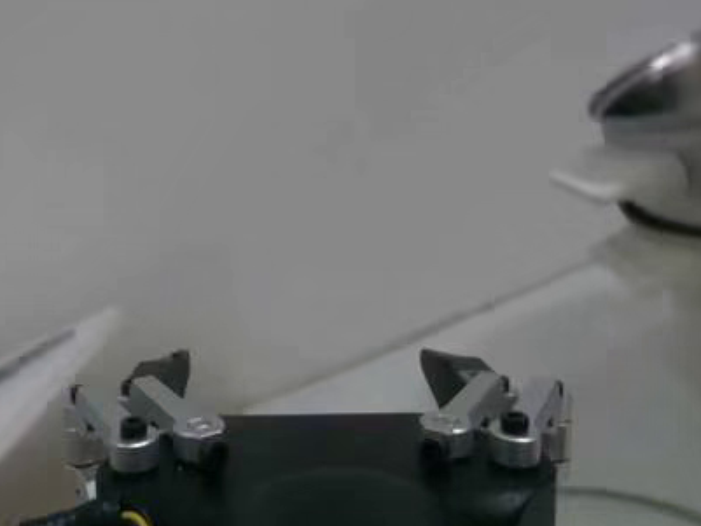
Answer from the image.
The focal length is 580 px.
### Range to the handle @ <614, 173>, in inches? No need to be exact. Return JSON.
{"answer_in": 13}

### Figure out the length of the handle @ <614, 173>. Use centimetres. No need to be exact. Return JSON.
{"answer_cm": 8}

